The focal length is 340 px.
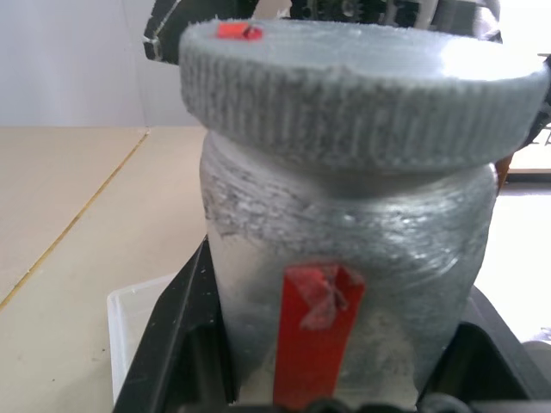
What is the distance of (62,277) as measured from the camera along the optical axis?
297mm

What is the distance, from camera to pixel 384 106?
0.155ft

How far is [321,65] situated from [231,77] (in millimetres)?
13

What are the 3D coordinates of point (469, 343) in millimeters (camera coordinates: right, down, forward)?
(35, 25, 61)

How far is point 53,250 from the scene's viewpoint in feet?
1.073

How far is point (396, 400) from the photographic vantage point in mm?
64

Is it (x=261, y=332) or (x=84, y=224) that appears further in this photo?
(x=84, y=224)

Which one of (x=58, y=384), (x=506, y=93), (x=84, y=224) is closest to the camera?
(x=506, y=93)

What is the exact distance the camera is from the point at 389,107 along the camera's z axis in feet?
0.155

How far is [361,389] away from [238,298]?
0.091 ft

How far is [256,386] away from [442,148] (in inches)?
2.08

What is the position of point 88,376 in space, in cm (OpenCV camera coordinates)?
(-12.1, 11.0, 21.7)

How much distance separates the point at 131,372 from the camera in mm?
54

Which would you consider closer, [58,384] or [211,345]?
[211,345]

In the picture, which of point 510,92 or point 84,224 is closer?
point 510,92

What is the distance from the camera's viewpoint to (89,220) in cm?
36.9

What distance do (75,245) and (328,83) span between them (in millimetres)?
358

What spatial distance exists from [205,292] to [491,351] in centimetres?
5.2

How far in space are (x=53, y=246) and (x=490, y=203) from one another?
37.9 cm

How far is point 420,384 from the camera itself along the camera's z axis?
6.4 centimetres

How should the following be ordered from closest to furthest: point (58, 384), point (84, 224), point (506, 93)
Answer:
point (506, 93)
point (58, 384)
point (84, 224)

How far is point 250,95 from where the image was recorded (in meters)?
0.051

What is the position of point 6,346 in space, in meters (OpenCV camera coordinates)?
(-0.193, 0.100, 0.240)
